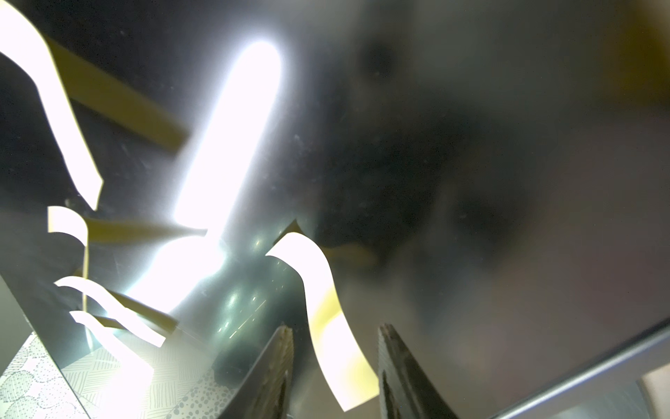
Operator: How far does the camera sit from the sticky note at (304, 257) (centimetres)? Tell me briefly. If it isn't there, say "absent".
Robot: The distance from the camera to the sticky note at (304, 257) is 10.7 cm.
